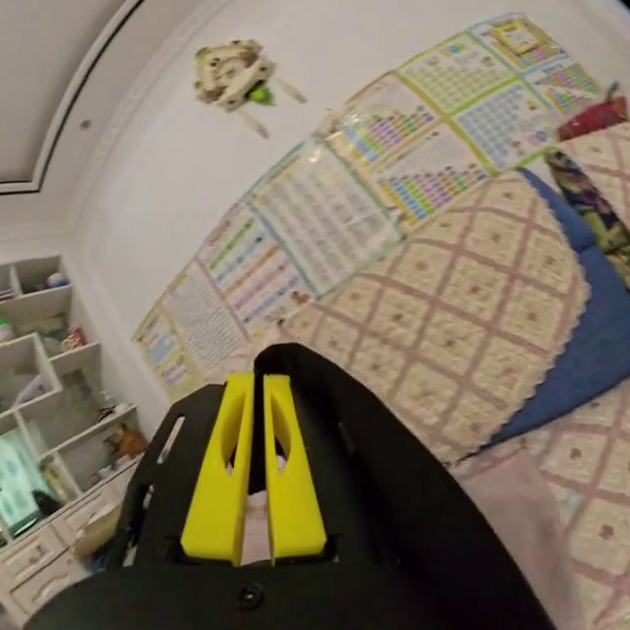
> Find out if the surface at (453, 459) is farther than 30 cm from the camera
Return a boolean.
True
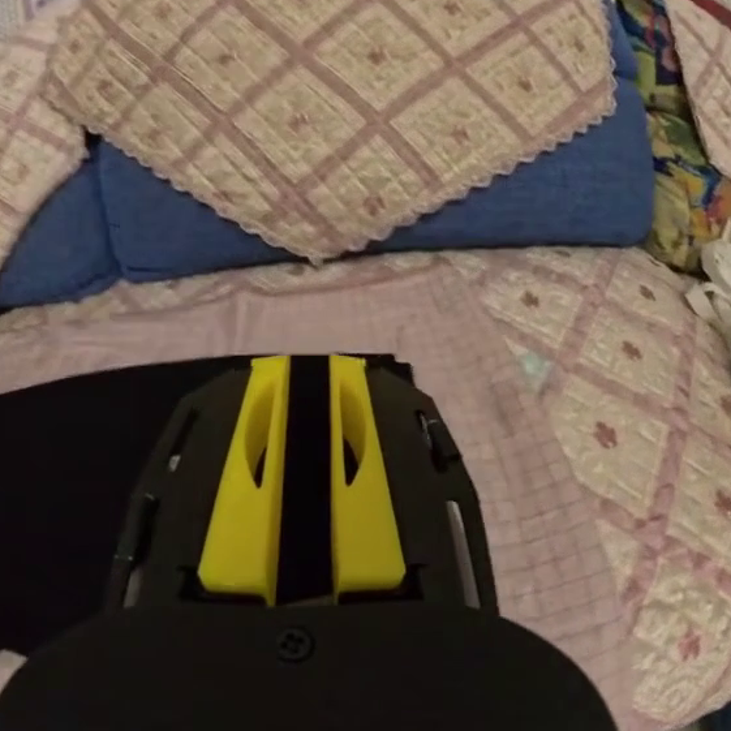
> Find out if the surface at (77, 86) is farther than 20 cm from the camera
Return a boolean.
True
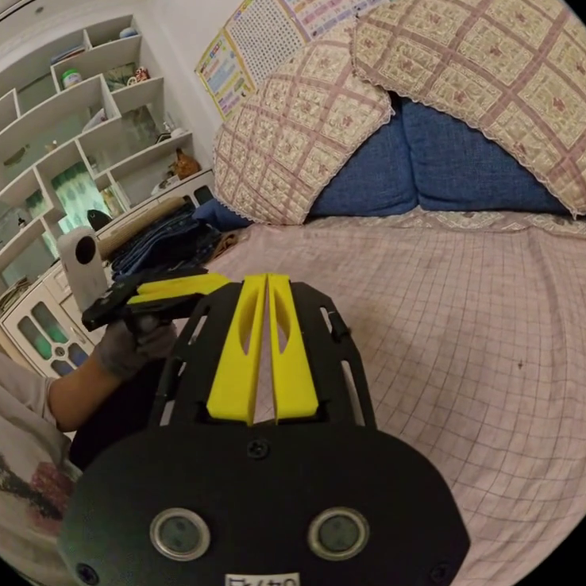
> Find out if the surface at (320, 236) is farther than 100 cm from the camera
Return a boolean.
False
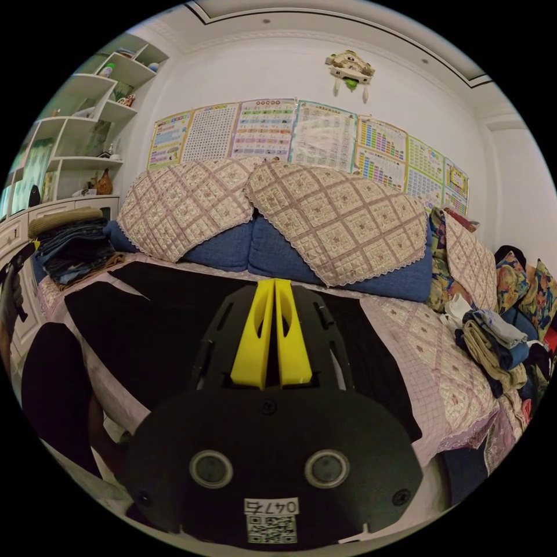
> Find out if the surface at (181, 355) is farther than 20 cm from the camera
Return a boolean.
True
